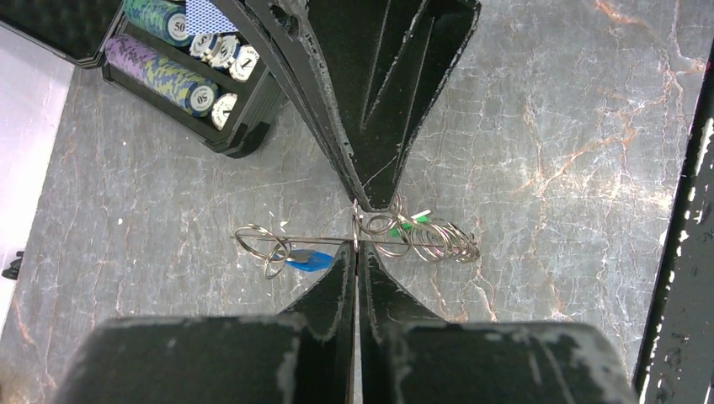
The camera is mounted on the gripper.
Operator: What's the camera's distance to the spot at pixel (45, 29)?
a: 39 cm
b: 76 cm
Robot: a
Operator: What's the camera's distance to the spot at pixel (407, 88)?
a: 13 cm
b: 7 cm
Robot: a
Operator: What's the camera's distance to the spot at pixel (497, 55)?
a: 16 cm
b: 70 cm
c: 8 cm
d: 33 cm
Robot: d
